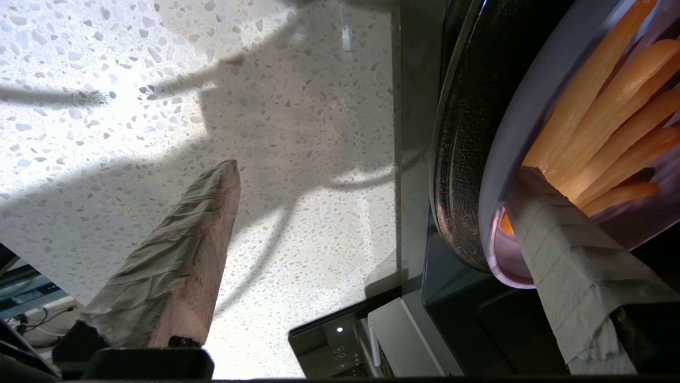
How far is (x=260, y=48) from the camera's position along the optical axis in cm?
14.7

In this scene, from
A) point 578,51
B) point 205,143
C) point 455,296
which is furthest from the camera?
point 455,296

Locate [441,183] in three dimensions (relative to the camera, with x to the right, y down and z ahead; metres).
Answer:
(0.038, -0.004, 0.129)

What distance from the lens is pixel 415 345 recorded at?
25.9 cm

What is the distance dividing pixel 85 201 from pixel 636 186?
289 mm

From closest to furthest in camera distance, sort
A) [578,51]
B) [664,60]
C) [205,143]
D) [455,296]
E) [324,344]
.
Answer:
1. [578,51]
2. [664,60]
3. [205,143]
4. [455,296]
5. [324,344]

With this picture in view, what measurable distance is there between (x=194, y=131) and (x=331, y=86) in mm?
68

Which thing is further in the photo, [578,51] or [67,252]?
[67,252]

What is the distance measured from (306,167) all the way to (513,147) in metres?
0.118

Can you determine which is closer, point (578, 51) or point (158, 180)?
point (578, 51)

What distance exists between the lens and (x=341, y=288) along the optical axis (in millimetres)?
295

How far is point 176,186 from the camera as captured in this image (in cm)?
17.6

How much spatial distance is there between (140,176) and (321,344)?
0.802 feet

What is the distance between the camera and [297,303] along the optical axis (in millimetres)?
289

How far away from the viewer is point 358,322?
13.16 inches

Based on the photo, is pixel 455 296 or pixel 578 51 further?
pixel 455 296

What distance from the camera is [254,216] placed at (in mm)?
207

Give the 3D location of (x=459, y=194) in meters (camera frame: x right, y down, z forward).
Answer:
(0.047, 0.000, 0.134)

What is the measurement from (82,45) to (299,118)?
0.090m

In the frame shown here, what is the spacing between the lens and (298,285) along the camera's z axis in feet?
0.891

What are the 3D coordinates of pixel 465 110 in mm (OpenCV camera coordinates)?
(39, -26, 108)

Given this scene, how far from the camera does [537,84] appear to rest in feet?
0.307

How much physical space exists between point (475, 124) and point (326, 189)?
116 millimetres
